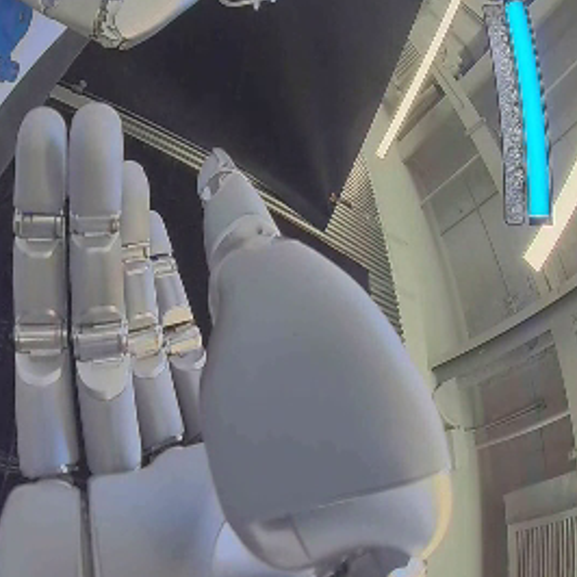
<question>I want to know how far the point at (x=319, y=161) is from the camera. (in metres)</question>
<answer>1.17 meters</answer>
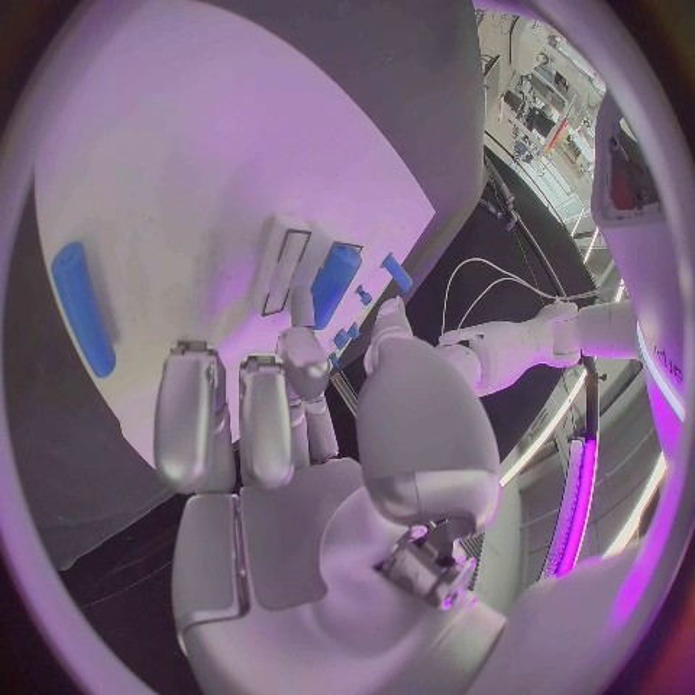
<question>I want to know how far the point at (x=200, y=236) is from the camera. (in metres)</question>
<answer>0.07 meters</answer>
